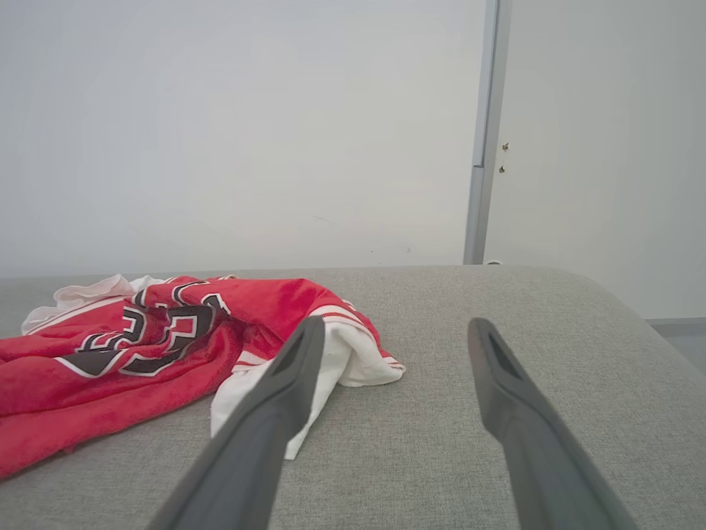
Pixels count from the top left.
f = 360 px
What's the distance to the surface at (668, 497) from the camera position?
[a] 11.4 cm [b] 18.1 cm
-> b
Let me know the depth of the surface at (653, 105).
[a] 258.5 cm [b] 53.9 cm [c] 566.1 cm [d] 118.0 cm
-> b
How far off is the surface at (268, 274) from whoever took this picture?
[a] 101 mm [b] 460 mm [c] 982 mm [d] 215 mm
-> b
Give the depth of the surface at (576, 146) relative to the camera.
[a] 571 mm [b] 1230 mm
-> a
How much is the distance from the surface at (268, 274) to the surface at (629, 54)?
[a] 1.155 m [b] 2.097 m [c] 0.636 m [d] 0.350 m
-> c
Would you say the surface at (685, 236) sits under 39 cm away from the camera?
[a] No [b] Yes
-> a
